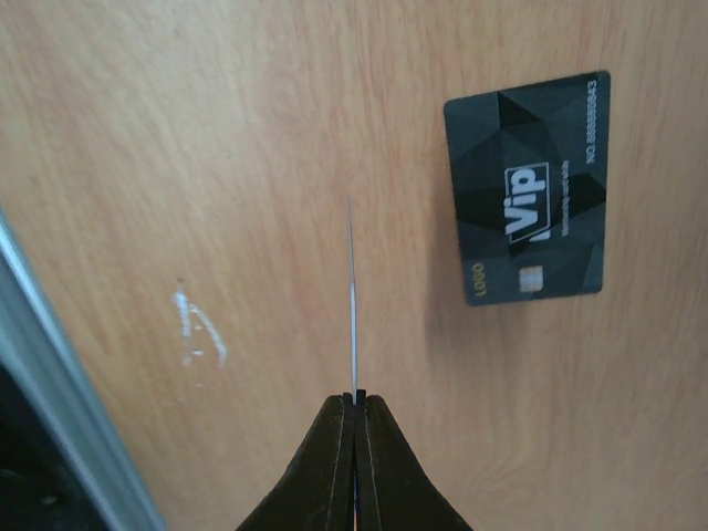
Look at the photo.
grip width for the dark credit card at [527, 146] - 2in.
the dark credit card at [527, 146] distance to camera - 6in.
